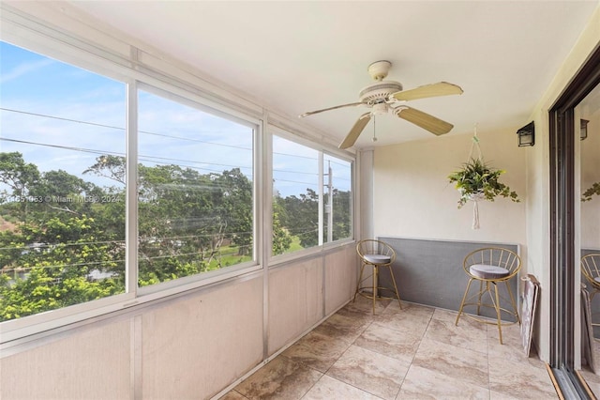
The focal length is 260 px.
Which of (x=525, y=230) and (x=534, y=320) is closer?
(x=534, y=320)

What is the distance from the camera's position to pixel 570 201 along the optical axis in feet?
6.71

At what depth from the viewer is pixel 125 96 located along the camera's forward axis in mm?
1553

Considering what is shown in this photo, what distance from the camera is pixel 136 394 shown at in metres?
1.51

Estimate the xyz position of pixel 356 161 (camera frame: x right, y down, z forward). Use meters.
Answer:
(0.94, -0.63, 4.30)

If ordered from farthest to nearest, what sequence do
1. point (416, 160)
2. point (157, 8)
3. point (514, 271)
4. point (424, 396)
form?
point (416, 160) > point (514, 271) > point (424, 396) > point (157, 8)

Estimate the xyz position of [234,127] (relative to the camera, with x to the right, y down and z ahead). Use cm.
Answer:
(-57, -64, 228)

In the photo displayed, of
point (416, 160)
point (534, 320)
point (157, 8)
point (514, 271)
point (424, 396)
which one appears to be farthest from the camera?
point (416, 160)

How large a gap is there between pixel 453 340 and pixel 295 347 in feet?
5.63

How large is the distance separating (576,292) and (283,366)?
2.47 metres

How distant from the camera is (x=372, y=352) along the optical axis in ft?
8.52

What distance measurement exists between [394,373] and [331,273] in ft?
4.68

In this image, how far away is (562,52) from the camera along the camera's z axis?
1.64 m

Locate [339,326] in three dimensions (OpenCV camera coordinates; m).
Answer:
(0.49, 1.55, 3.19)

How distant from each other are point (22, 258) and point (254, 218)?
1501 millimetres

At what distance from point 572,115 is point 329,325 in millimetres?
3056

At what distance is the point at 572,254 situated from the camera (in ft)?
6.68

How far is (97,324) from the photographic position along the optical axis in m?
1.37

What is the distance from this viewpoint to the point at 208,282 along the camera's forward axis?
1.96m

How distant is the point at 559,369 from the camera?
7.34ft

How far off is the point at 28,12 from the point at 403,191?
4069mm

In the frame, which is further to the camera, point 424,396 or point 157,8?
point 424,396
